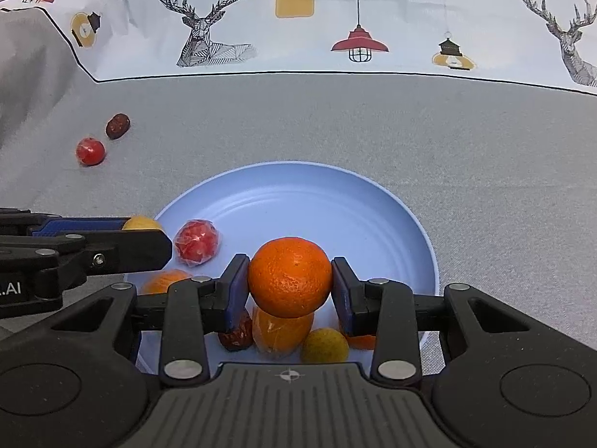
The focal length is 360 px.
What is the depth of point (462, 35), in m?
0.488
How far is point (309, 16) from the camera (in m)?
0.525
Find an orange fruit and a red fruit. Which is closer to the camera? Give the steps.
Orange fruit: at (290, 273), depth ≈ 12.3 cm
Red fruit: at (90, 153), depth ≈ 34.6 cm
Depths: 12.3 < 34.6
Answer: orange fruit
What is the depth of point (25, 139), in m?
0.396
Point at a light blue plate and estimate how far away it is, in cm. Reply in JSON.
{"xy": [333, 207], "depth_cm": 27.7}
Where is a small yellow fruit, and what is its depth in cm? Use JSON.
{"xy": [324, 345], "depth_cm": 18.0}
